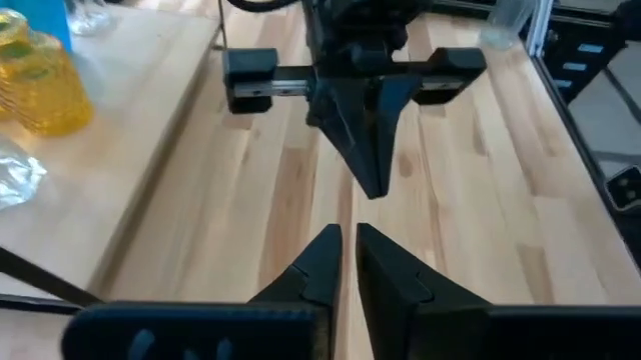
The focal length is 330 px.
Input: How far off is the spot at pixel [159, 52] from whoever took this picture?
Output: 416 millimeters.
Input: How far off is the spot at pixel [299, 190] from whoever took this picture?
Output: 367 millimeters.
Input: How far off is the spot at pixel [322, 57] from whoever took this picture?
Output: 211 millimeters.
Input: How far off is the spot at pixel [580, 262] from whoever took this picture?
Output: 348 millimeters.
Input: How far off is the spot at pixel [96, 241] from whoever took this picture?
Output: 263 millimeters.
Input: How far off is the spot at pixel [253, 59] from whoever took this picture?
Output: 194 millimeters.
